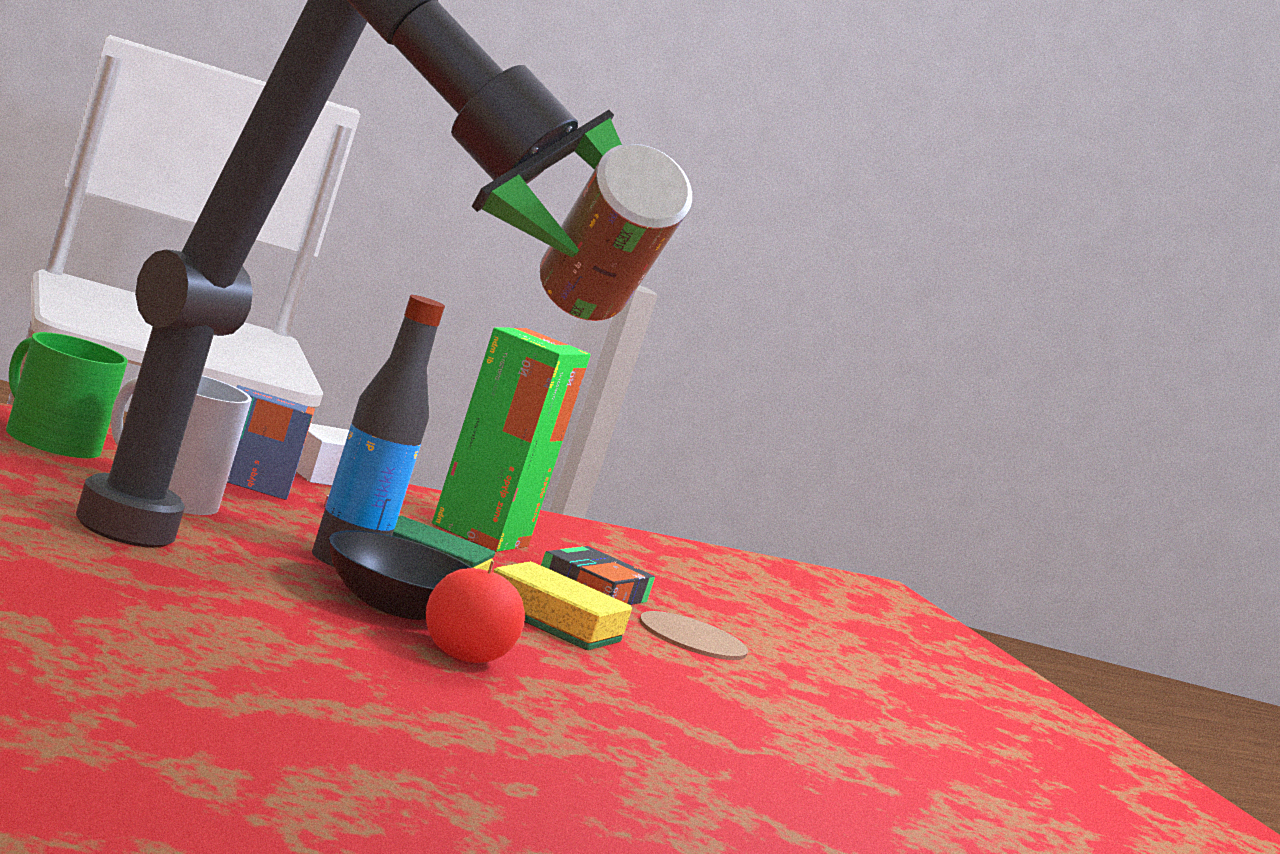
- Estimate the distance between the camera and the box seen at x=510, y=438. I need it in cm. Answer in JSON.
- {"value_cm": 218}
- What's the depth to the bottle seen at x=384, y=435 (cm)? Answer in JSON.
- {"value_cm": 195}
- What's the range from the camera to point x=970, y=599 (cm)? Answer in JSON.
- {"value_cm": 570}
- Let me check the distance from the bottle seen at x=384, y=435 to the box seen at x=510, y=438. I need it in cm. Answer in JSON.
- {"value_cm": 25}
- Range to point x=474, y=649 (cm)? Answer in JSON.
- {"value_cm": 180}
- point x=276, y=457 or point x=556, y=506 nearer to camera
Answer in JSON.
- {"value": "point x=276, y=457"}
